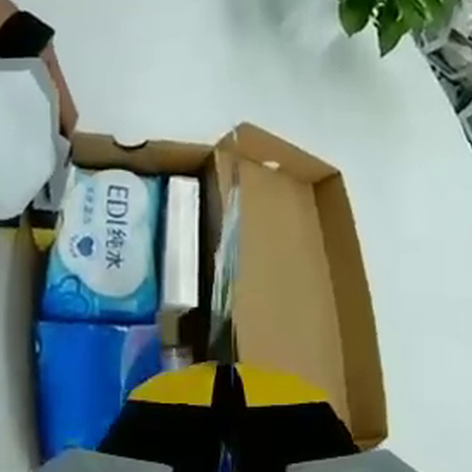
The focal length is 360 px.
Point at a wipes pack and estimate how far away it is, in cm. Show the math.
Position in the image: (103, 270)
Edge pixels: (55, 244), (155, 247)
Size in pixels = sqrt((155 - 55)**2 + (247 - 244)**2) = 100 px
Physical size ~ 8.1 cm
Depth = focal length * physical size / size in pixels = 360 * 8.1 / 100 = 29.2 cm
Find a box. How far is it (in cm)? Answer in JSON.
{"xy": [304, 321], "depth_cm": 31.5}
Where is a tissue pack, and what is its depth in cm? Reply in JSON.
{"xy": [91, 364], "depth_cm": 23.4}
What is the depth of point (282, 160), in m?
0.363
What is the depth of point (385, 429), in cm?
27.1
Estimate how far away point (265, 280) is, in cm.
30.0
